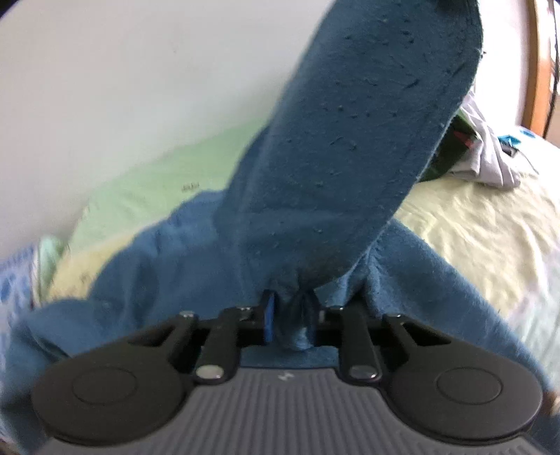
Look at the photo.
Query: please estimate depth for pixel (x=155, y=187)
[inches] Round it.
Result: 15 in
Query: What is the distance between the camera and pixel (x=204, y=225) (inches)? Round it.
Result: 11 in
Query: In this photo, does pixel (x=210, y=329) lie less than 2 in from the point the shot was taken from? Yes or no?
Result: no
Query: Distance of pixel (x=273, y=90) from the lens (inches)? Round it.
Result: 19 in
Query: What's the camera depth reading for pixel (x=403, y=333) (inches)? Round it.
Result: 3 in
Query: Pixel (x=150, y=355): less than 4 in from camera? Yes or no?
Result: yes
Query: What depth would a depth sensor at the camera report for pixel (x=271, y=99) (inches)? Round it.
Result: 19 in
